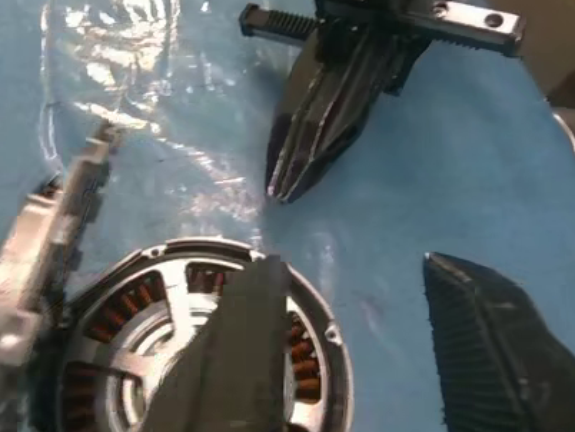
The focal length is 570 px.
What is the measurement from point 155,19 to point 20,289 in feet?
0.667

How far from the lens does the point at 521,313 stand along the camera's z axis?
3.05 inches

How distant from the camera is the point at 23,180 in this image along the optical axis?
223 millimetres

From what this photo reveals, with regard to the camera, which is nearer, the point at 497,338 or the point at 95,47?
the point at 497,338

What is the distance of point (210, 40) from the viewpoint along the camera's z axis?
0.888 ft

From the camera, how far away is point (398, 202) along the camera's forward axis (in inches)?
9.80

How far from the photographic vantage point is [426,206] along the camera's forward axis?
0.251 metres

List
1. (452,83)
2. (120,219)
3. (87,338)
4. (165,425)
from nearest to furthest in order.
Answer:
(165,425) → (87,338) → (120,219) → (452,83)

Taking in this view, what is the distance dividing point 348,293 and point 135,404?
0.317 feet

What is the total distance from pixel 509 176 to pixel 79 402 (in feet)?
0.703

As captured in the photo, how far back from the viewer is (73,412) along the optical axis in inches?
5.88

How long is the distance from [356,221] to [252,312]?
0.163m

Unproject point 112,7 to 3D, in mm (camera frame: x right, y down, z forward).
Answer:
(-84, -100, 270)

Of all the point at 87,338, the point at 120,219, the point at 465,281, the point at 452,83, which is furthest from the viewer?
the point at 452,83

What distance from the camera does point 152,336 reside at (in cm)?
16.1

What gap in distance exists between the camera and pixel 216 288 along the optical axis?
0.558ft

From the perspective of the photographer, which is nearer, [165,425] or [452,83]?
[165,425]

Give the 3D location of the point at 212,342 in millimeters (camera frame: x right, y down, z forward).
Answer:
(-10, 17, 75)

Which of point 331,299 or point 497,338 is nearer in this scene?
point 497,338

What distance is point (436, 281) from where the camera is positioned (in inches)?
3.87

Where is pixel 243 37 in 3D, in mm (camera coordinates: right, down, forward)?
(-21, -87, 274)

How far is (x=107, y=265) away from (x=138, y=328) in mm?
59

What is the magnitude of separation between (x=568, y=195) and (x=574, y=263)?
0.037m
